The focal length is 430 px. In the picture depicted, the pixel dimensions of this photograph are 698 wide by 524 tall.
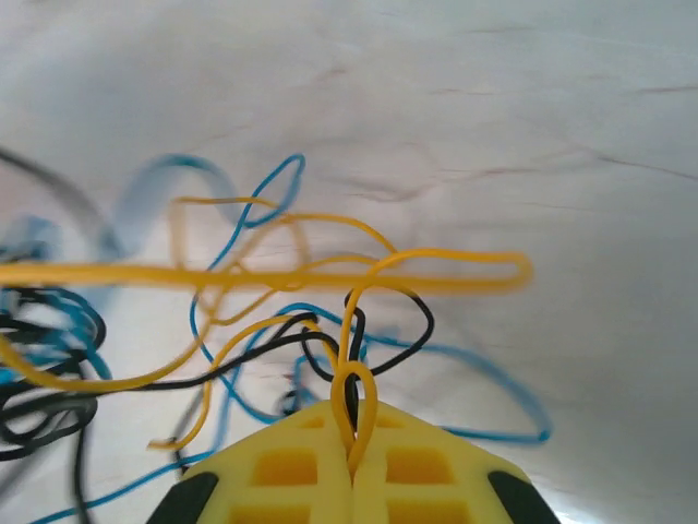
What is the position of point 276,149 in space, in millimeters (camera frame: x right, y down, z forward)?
(-26, -44, 164)

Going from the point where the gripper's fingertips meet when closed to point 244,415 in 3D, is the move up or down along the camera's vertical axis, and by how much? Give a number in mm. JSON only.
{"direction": "down", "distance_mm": 24}

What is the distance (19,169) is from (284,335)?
0.864 feet

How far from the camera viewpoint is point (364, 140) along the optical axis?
142mm

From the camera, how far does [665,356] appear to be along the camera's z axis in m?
0.096

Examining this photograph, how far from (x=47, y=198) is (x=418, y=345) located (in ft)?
0.859

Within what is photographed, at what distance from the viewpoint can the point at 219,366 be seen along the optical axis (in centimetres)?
17.6

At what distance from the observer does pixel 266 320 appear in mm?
163

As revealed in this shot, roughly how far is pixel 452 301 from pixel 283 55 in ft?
0.372

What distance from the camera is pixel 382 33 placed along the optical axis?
140 mm

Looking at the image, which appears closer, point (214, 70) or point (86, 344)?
point (214, 70)

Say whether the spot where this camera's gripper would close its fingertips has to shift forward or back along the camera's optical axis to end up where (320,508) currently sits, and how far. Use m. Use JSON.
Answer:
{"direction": "back", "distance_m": 0.037}

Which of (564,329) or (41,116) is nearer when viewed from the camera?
(564,329)

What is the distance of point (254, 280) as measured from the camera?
16.7cm

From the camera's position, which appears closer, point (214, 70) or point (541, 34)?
point (541, 34)

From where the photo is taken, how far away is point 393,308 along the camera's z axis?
13.4 cm

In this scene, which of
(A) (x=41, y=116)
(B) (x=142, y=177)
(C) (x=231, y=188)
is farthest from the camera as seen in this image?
(A) (x=41, y=116)

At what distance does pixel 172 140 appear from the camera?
200 millimetres

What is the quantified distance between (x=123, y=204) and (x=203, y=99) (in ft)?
0.243

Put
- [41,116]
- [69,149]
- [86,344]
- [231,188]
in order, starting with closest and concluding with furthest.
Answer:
[231,188] < [86,344] < [69,149] < [41,116]

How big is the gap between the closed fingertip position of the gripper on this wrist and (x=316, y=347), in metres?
0.059

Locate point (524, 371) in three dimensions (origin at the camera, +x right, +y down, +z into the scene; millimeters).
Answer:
(48, 29, 113)

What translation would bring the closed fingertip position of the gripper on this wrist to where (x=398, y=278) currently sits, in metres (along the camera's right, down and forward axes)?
(0.016, -0.030, 0.041)

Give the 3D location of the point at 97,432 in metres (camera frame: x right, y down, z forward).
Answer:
(-0.131, 0.090, 0.226)

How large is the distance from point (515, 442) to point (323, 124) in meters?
0.117

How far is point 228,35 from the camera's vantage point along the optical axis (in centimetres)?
18.2

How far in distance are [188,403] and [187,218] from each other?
3.20 inches
